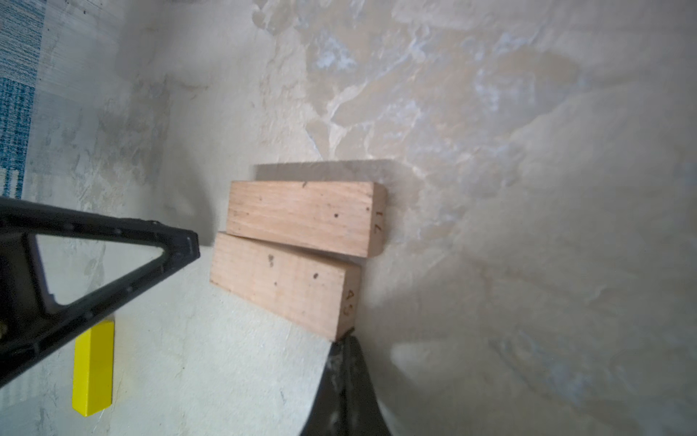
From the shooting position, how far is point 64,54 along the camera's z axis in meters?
0.32

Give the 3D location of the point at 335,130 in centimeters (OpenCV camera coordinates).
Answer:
(-0.4, -3.5, 11.0)

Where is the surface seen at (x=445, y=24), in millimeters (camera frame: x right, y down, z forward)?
(37, -65, 90)

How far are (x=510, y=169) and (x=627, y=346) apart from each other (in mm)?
52

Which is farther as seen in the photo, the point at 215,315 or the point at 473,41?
the point at 215,315

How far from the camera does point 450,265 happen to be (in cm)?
8.4

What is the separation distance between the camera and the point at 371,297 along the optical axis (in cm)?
9.7

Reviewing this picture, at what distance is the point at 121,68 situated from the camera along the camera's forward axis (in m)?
0.23

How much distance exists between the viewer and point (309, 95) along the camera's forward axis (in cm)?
11.8

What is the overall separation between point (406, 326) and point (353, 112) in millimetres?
83

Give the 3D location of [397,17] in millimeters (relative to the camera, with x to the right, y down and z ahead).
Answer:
(21, -75, 99)

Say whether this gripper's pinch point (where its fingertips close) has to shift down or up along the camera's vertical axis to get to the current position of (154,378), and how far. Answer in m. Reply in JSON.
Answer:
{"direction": "down", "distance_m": 0.054}

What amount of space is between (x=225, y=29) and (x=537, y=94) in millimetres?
172

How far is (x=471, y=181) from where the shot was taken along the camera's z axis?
3.25 inches

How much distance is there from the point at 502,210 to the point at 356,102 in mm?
69

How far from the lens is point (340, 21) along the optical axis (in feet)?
0.37

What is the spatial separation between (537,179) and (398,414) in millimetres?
88

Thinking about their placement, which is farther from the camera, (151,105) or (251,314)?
(151,105)

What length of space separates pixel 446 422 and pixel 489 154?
84 mm

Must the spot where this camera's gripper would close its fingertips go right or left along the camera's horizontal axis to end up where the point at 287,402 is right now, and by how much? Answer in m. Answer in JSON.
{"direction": "left", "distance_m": 0.025}

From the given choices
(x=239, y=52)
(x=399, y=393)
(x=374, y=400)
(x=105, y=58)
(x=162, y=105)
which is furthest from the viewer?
(x=105, y=58)

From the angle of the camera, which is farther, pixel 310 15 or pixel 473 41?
pixel 310 15

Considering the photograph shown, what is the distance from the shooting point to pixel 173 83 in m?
0.18

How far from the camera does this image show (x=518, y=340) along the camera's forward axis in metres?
0.07

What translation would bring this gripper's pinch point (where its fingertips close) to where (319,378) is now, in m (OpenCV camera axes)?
(-0.010, 0.015, 0.011)

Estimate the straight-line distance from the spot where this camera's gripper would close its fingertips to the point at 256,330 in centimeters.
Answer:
5.4

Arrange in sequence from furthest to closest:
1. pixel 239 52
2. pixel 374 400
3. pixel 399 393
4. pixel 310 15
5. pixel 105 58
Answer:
pixel 105 58, pixel 239 52, pixel 310 15, pixel 399 393, pixel 374 400
